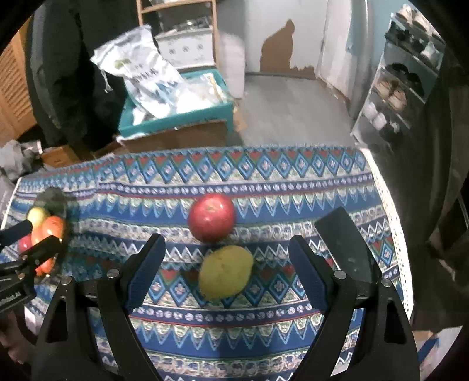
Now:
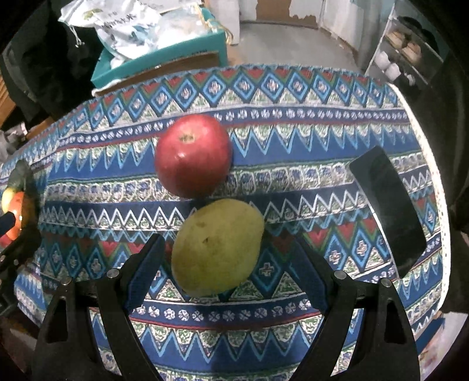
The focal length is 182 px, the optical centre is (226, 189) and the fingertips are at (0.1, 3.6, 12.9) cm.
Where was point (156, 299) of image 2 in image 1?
[180, 307]
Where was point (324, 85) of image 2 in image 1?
[303, 162]
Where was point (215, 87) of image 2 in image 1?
[226, 166]
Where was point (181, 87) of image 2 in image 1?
[201, 163]
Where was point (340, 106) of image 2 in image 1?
[314, 178]
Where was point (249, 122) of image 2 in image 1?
[247, 194]
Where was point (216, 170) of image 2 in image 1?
[226, 228]
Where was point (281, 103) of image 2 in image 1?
[270, 180]
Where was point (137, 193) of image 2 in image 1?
[170, 236]
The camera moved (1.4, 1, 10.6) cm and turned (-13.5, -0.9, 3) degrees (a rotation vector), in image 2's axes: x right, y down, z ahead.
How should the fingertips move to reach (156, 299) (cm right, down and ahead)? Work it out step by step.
Match in image 1: (180, 307)
Lens distortion: too large to triangulate
Estimated depth ≈ 14.3 cm
Right of the camera ≈ -6.8 cm
Down from the camera ≈ 10.7 cm
Offset = (right, down, depth) − fingertips = (-6.8, 10.7, 14.3) − (0.1, 3.6, 12.9) = (-6.9, 7.1, 1.4) cm
Is that point where the fingertips would close? no
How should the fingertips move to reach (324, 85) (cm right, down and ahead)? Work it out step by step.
Match in image 1: (303, 162)
Lens distortion: too large to triangulate
Estimated depth ≈ 19.2 cm
Right of the camera ≈ 13.4 cm
Down from the camera ≈ -14.4 cm
Offset = (right, down, depth) − fingertips = (13.4, -14.4, 19.2) − (0.1, 3.6, 12.9) = (13.3, -18.0, 6.3) cm
Is that point where the fingertips would close? no
